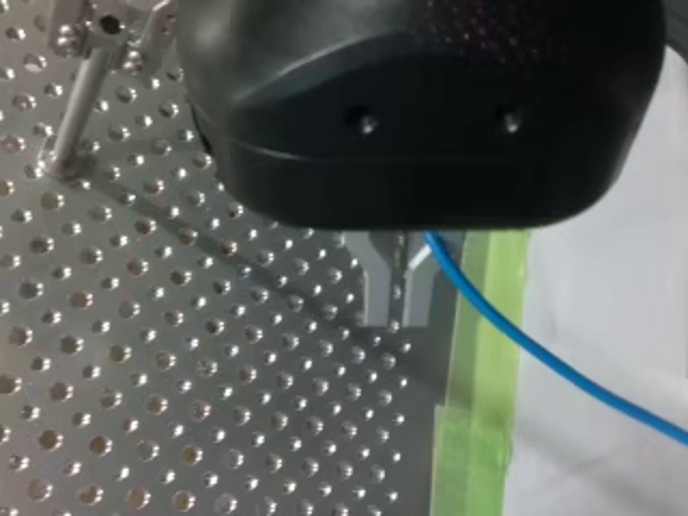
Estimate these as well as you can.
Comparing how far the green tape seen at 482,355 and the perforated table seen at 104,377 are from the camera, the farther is the green tape.
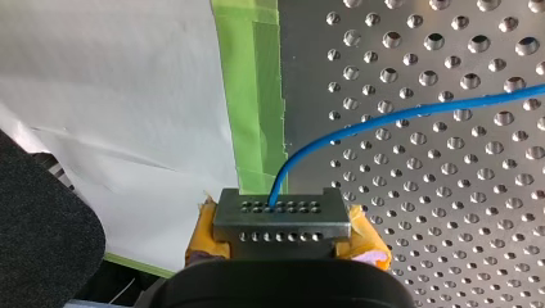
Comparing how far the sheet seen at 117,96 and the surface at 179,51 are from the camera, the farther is the sheet seen at 117,96.
